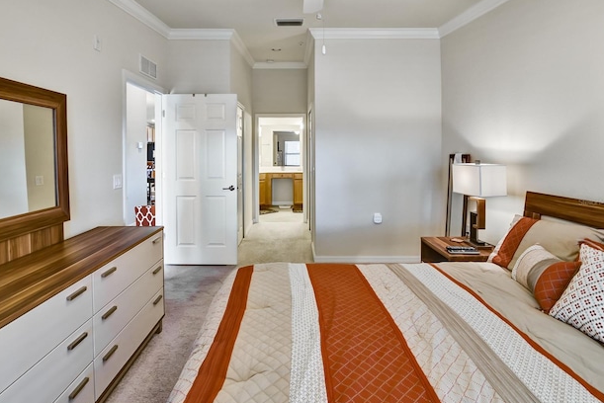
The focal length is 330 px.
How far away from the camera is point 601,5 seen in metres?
1.99

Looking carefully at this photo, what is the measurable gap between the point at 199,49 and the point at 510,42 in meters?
3.25

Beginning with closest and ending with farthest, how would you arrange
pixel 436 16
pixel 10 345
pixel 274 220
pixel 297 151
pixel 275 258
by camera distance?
pixel 10 345 < pixel 436 16 < pixel 275 258 < pixel 274 220 < pixel 297 151

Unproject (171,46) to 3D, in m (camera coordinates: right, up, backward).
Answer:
(-1.57, 1.86, -3.97)

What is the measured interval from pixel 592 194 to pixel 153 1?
3.84 m

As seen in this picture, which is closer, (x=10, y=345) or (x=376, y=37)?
(x=10, y=345)

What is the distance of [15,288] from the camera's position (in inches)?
51.8

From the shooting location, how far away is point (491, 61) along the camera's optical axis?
3.02 meters

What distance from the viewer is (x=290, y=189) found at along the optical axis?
9.46 meters

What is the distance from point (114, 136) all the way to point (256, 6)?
1.89 meters

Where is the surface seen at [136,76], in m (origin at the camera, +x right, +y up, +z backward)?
(-1.58, 1.20, -3.16)

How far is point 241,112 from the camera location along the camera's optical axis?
481 centimetres

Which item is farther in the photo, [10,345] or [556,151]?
[556,151]

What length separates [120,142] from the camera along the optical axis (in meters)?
2.89

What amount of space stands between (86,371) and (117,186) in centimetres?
169

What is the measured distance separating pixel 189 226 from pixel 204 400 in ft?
10.7

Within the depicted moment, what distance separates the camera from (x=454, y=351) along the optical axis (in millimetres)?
1138

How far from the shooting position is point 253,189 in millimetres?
6242

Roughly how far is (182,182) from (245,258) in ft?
4.21

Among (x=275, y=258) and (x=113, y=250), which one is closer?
(x=113, y=250)

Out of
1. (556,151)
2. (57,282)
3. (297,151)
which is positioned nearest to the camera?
(57,282)

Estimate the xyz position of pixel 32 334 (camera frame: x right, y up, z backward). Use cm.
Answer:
(-101, -50, -122)

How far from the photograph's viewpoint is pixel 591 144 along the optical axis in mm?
2045
